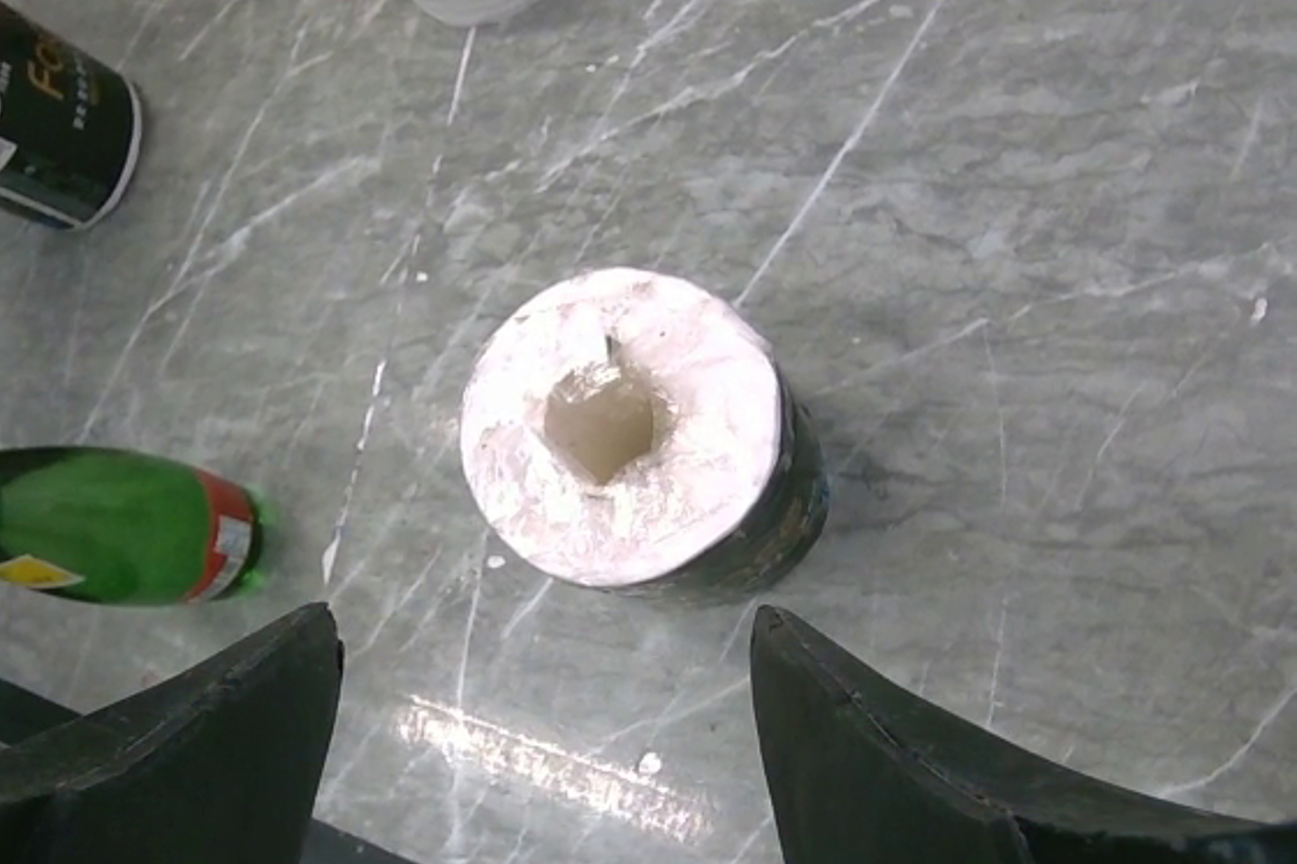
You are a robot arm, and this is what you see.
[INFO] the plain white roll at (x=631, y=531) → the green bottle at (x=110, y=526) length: 22.7 centimetres.
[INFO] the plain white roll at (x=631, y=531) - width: 9.5 centimetres.
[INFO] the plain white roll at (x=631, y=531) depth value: 26.0 centimetres.
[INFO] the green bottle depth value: 36.4 centimetres.
